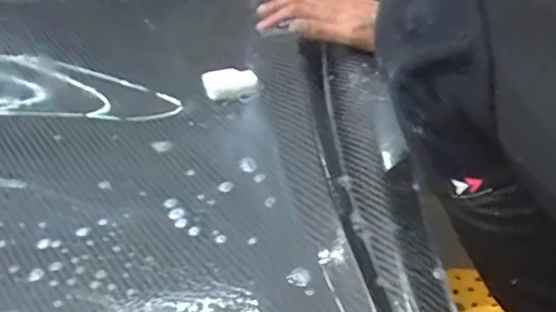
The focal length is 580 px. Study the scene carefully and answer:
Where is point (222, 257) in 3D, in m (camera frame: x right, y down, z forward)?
(-0.040, 0.073, 0.418)

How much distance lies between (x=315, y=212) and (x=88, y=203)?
0.587 feet

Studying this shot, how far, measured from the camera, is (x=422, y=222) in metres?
0.441

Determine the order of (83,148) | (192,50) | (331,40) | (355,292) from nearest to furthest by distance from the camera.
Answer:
(355,292)
(83,148)
(331,40)
(192,50)

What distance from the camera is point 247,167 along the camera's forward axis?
19.29 inches

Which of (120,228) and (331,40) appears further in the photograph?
(331,40)

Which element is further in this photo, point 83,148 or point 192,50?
point 192,50

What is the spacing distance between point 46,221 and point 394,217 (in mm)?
270

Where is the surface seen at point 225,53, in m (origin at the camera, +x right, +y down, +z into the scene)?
(-0.089, -0.175, 0.998)

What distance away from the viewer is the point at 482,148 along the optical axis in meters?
0.416

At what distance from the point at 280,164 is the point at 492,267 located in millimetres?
197

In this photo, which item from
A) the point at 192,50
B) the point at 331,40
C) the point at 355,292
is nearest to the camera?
the point at 355,292

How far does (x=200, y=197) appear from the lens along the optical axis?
46.2 cm

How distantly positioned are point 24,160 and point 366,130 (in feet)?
0.987

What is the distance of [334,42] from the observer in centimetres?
62.9

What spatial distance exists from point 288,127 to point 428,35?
0.181m

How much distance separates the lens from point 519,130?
1.179 feet

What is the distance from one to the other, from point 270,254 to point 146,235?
94mm

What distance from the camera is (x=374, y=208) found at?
18.09 inches

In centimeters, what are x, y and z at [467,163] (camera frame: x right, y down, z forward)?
(13.8, 0.5, 42.6)

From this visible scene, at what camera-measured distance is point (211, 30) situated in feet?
3.001

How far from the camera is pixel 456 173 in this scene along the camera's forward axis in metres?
0.433

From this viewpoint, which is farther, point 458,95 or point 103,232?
point 103,232
